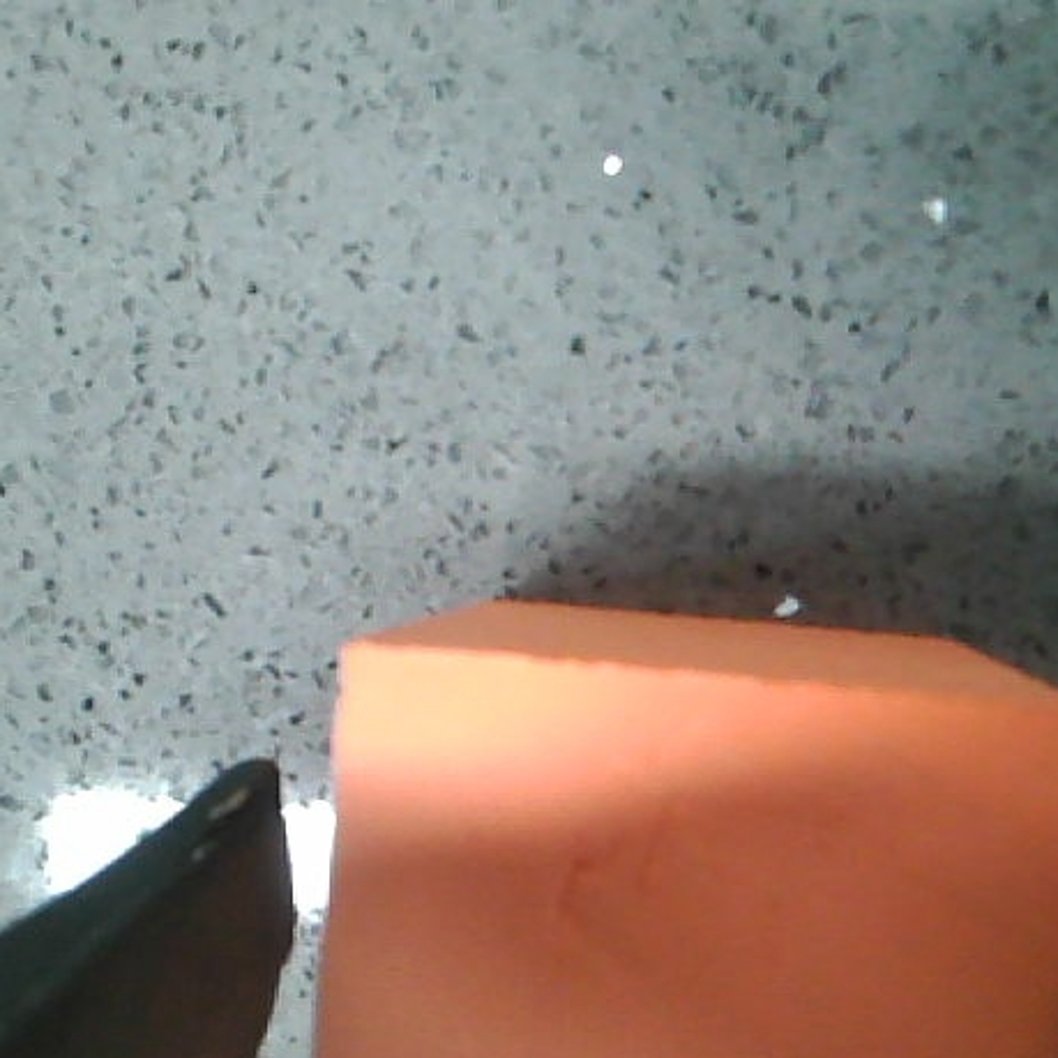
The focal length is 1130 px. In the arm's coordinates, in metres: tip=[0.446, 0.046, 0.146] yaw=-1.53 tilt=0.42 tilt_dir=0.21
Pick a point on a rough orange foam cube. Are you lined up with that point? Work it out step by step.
Rough orange foam cube: pixel (664, 858)
Spot straight below the gripper: (683, 838)
Error right in the picture ≈ 0.000 m
Error up in the picture ≈ 0.004 m
Picture right, in the arm's axes = (cos(yaw), sin(yaw)) = (cos(-1.53), sin(-1.53)) = (0.041, -0.999)
Picture up, in the arm's axes = (-sin(yaw), cos(yaw)) = (0.999, 0.041)
Move = error right × picture right + error up × picture up = 0.000 × (0.041, -0.999) + 0.004 × (0.999, 0.041) = (0.004, 0.000) m
Goal = tip + move = (0.446, 0.046) + (0.004, 0.000) = (0.450, 0.046) m
Distance to move = √(0.004² + 0.000²) = 0.004 m
Lined up (within 0.02 m)? 0.004 < 0.02, so yes
